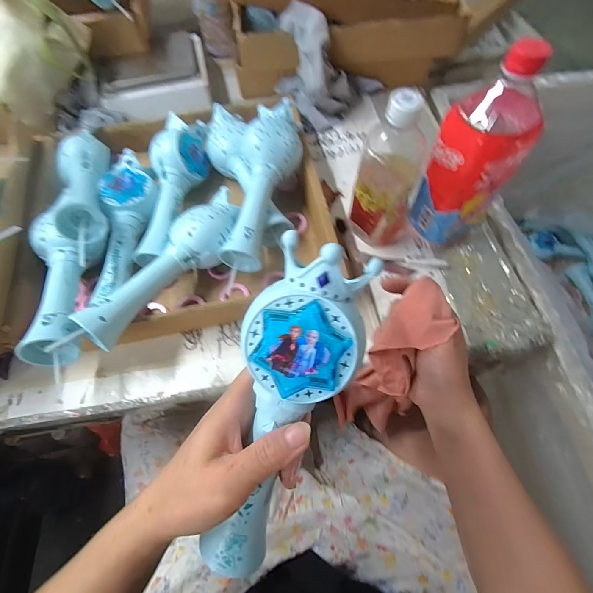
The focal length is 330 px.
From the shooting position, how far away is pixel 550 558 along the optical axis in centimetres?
24.8

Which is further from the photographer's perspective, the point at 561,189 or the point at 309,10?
the point at 561,189

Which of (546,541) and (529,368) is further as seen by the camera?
(529,368)

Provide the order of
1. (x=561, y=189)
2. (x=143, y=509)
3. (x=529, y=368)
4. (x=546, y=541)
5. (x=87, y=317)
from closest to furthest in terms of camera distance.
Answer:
(x=143, y=509), (x=546, y=541), (x=87, y=317), (x=529, y=368), (x=561, y=189)

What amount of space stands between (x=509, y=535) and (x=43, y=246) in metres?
0.545

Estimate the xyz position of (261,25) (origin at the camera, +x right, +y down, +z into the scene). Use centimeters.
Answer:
(-5.8, -45.7, 55.4)

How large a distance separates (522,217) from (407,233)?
0.616 metres

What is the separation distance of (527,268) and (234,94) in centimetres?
58.7

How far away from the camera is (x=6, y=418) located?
1.203 ft

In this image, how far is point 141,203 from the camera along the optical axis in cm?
43.4

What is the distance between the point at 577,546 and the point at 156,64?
3.037 ft

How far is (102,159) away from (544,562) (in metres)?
0.642

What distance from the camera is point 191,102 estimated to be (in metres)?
0.560

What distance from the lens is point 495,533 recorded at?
273 millimetres

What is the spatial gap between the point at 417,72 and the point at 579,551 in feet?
2.452

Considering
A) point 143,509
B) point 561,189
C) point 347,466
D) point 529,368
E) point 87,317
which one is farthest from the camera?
point 561,189

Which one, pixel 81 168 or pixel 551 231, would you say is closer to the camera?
pixel 81 168

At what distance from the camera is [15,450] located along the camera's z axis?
0.775 meters

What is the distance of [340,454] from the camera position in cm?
50.7

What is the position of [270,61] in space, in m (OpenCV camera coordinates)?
(-0.043, -0.383, 0.537)

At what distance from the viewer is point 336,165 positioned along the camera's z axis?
52.9 centimetres

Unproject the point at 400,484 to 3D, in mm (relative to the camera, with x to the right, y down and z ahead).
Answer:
(133, 242, 424)

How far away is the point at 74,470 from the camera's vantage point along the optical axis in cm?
83.2
